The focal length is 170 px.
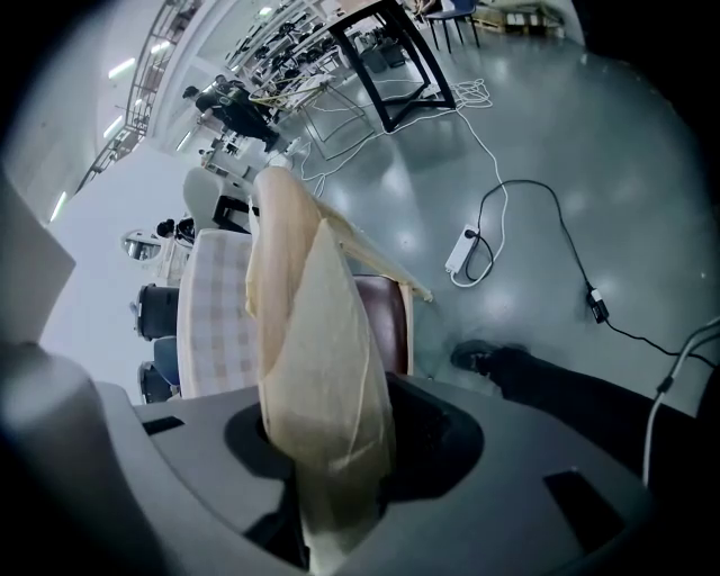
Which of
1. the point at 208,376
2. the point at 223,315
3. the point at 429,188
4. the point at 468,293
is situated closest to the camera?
the point at 208,376

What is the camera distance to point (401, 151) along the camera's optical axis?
0.819 metres

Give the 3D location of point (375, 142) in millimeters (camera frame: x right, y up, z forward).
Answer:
(131, 1025, 929)

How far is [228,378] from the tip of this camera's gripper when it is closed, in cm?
44.1

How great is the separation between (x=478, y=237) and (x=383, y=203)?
510mm

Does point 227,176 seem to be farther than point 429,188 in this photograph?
Yes

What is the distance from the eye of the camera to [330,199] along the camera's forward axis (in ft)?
3.493

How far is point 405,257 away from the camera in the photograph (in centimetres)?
74.1

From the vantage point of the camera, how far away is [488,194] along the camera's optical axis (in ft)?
1.837

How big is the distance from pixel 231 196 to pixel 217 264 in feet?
1.071

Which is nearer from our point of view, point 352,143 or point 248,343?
point 248,343

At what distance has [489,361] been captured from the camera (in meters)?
0.463

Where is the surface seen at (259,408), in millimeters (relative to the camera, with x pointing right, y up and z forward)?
(-43, -52, 61)

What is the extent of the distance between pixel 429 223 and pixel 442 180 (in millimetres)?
244

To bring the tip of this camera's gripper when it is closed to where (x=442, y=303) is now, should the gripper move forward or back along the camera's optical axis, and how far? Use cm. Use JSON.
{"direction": "forward", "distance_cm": 52.1}

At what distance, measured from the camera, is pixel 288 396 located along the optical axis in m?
0.064

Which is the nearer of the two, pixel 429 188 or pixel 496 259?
pixel 496 259

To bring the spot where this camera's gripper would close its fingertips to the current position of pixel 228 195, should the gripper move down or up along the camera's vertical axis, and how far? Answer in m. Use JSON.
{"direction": "up", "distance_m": 0.424}

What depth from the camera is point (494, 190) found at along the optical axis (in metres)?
0.546

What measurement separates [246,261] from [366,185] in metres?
0.815

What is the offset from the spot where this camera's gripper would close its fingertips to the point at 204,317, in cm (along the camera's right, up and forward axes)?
(-37.4, -0.9, 23.5)

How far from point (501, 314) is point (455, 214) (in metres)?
0.450

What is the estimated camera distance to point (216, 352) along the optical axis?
348mm

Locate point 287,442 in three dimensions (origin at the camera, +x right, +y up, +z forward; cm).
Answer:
(-3.2, -7.0, 6.1)

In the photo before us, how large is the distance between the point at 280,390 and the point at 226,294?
18.57 inches

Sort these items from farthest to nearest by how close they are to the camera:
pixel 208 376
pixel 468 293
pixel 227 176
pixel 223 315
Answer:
pixel 227 176 → pixel 468 293 → pixel 223 315 → pixel 208 376

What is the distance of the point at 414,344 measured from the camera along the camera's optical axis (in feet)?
2.179
